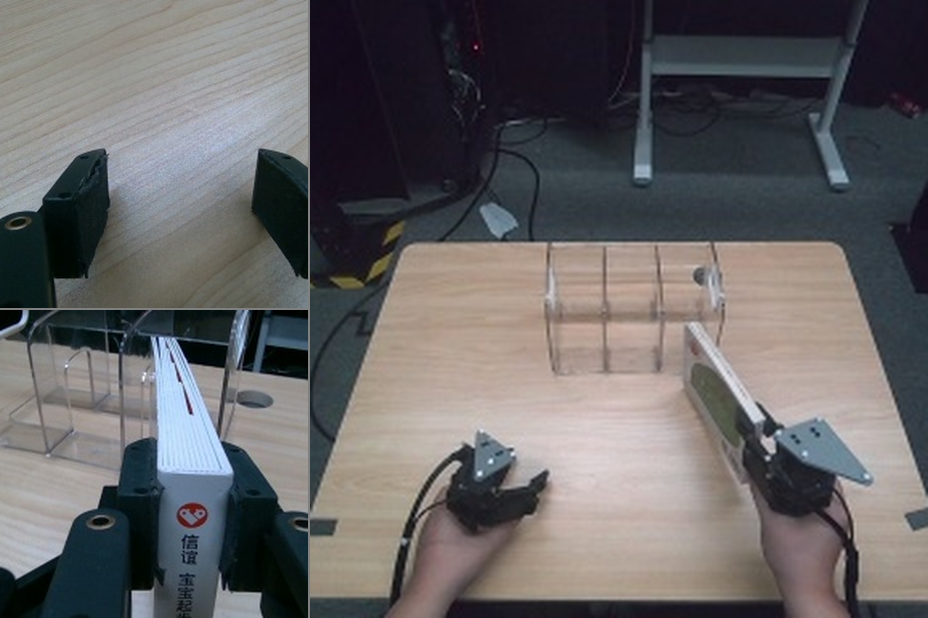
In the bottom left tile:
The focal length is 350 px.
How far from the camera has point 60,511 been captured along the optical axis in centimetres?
28.7

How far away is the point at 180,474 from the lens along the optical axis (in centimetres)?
8.0

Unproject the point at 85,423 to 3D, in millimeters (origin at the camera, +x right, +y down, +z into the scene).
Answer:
(-77, -47, 396)

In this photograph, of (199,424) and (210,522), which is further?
(199,424)

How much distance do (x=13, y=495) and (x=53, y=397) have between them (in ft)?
0.316

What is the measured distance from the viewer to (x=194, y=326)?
0.359 meters

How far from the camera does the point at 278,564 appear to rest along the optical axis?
7.1 centimetres

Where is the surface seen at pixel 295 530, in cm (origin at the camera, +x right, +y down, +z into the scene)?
(2.9, 1.3, 7.0)

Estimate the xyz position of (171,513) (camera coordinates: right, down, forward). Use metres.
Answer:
(0.004, 0.012, 0.083)

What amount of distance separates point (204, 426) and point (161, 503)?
3.6cm

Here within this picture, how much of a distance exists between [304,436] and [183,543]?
0.332 metres

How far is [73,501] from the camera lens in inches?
11.64

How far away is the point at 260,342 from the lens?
1.740 meters

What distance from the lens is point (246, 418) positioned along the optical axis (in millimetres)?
404

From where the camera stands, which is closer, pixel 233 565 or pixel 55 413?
pixel 233 565

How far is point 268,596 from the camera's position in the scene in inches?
3.01

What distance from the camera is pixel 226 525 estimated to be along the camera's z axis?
8.4 cm

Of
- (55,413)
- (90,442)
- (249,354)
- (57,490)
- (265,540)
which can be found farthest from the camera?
(249,354)

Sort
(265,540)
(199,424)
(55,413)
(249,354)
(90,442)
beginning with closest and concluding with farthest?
(265,540) → (199,424) → (55,413) → (90,442) → (249,354)

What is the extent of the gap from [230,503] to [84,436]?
0.306 meters

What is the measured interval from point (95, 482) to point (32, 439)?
101 millimetres

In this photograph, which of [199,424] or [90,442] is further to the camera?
[90,442]
